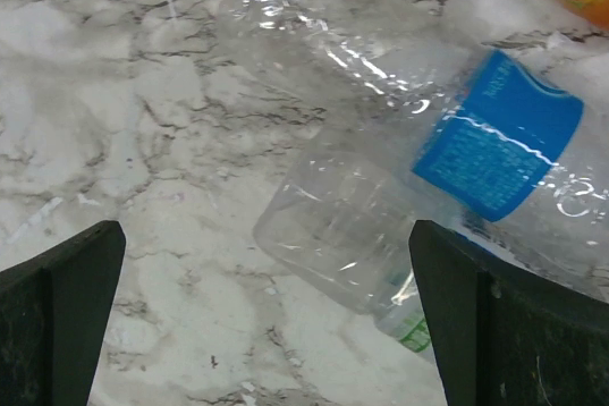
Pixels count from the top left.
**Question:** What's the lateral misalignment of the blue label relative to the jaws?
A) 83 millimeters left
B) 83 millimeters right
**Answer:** B

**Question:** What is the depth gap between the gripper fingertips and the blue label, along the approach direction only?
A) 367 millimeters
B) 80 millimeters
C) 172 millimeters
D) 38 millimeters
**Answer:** D

